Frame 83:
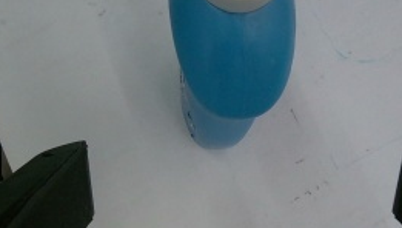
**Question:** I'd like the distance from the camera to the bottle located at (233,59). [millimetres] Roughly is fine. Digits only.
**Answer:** 132

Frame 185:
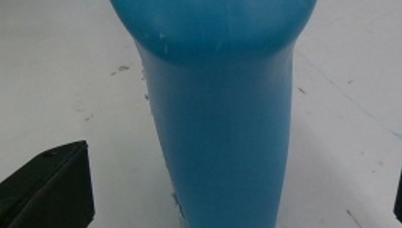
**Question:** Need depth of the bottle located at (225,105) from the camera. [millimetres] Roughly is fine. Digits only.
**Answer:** 78

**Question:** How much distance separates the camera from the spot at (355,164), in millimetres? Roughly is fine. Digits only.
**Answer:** 208

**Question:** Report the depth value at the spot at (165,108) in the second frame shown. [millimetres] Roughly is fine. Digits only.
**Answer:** 86

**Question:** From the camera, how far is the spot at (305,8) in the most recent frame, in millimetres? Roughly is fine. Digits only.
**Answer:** 66

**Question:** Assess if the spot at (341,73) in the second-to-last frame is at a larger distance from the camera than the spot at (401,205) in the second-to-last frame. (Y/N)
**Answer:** Y

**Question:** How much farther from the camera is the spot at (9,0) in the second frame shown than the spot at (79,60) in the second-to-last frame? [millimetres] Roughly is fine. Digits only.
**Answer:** 103

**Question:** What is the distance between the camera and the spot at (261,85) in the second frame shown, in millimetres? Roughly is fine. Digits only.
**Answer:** 76

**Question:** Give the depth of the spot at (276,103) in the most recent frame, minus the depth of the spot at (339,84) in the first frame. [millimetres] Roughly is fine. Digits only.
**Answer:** -217

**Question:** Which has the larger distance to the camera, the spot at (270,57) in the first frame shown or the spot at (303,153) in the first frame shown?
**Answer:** spot at (303,153) in the first frame shown

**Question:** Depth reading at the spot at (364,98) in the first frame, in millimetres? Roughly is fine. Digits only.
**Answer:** 300

